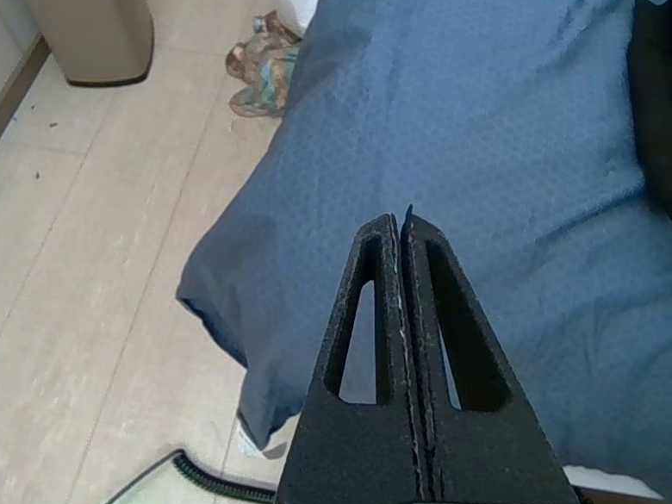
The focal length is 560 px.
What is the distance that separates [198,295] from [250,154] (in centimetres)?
74.6

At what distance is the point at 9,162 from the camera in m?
1.171

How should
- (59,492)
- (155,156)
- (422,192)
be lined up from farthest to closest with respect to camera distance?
(155,156) > (59,492) > (422,192)

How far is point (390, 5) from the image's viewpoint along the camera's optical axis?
0.370 m

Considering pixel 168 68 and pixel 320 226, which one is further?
pixel 168 68

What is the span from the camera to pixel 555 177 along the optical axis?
13.04 inches

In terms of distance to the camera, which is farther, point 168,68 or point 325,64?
point 168,68

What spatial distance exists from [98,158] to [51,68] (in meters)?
0.307

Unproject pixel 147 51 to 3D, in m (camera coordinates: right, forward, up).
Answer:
(-0.415, 1.254, 0.443)

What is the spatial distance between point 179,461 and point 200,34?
0.993 m

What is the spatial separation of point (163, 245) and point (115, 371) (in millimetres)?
250

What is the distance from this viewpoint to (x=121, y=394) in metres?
0.936

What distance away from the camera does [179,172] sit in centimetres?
116.9

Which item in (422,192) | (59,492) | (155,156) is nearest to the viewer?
(422,192)

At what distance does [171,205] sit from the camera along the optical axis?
112.6 cm

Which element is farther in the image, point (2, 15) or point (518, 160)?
point (2, 15)

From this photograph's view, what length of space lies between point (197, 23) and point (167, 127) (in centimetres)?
33.8

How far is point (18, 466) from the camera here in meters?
0.878

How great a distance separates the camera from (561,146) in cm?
33.8

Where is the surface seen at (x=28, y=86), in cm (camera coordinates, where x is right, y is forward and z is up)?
(-68.0, 125.8, 36.6)

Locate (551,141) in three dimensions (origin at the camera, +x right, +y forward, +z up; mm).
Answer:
(130, 338, 67)

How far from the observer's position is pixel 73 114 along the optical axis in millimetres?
1240

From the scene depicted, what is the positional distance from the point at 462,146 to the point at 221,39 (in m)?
1.181
